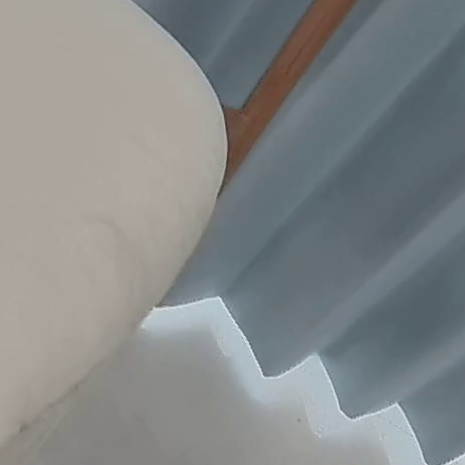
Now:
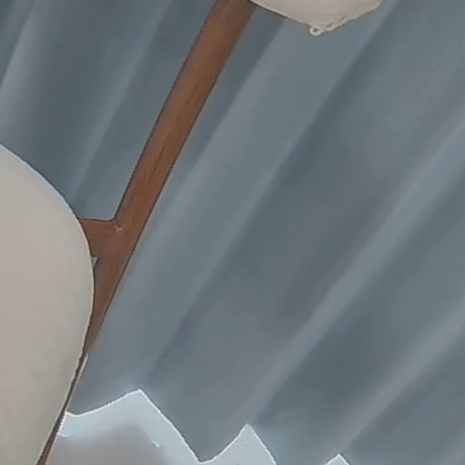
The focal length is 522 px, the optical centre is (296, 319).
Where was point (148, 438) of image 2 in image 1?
[219, 346]
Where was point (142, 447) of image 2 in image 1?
[212, 354]
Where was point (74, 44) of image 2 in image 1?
out of view
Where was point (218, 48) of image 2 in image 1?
out of view
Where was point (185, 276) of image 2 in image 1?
[286, 191]
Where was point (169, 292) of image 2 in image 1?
[268, 204]
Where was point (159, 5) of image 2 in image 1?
out of view
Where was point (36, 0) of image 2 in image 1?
out of view
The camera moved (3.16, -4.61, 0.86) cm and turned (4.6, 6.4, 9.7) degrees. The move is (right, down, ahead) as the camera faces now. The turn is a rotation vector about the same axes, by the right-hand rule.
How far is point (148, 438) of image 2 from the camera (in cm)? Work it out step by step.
In image 1: (219, 346)
Lens distortion: too large to triangulate
Depth ≈ 78.9 cm
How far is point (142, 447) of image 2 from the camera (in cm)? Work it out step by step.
In image 1: (212, 354)
Lens distortion: too large to triangulate
Depth ≈ 77.1 cm
